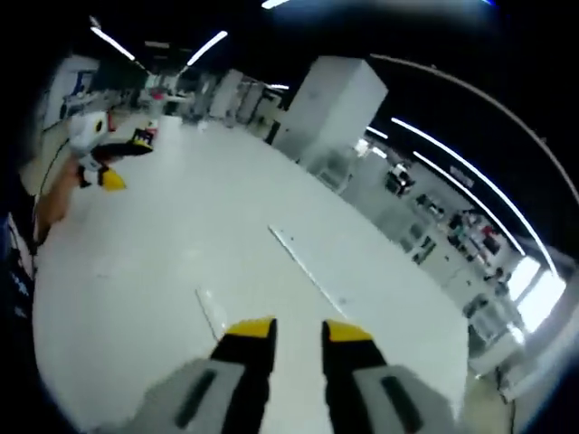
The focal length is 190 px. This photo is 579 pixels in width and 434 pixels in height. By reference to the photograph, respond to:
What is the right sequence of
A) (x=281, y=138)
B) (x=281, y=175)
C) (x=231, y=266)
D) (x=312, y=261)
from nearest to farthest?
(x=231, y=266)
(x=312, y=261)
(x=281, y=175)
(x=281, y=138)

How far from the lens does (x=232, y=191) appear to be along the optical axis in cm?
53.9

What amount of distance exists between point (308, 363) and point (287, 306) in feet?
0.342

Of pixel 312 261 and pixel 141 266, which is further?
pixel 312 261

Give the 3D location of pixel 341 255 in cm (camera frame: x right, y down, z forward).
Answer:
(12.8, 7.2, 51.8)

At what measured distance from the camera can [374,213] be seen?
1.022m

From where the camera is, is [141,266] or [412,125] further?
[412,125]

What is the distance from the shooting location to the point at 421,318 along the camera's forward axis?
0.425 metres

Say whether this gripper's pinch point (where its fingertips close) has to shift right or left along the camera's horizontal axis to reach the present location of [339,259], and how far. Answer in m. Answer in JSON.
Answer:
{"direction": "right", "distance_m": 0.107}

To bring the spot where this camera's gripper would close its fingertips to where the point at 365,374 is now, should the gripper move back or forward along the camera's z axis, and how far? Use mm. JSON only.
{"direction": "back", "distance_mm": 73}

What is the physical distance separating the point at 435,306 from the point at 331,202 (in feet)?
2.065

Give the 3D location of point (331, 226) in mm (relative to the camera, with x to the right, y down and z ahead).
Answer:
(122, -11, 642)

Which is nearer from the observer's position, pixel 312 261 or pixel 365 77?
pixel 312 261

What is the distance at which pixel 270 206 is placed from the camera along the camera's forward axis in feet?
1.846

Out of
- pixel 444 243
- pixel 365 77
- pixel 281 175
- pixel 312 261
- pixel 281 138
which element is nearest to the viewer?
pixel 312 261

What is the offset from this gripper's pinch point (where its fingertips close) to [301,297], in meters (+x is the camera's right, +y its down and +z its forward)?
(0.000, 0.070, 0.206)

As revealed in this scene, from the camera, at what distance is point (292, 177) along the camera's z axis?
905mm

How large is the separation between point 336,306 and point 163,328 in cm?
30.7

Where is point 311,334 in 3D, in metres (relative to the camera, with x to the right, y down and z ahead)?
(0.026, 0.170, 0.276)

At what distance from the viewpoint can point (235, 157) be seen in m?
0.807

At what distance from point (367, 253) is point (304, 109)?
9.554ft

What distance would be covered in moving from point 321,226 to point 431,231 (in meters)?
1.727

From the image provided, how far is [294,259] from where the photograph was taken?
41.6cm

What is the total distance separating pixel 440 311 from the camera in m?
0.501

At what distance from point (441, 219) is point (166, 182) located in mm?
5225

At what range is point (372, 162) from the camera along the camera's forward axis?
7.539 feet

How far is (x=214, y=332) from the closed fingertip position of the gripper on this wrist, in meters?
0.168
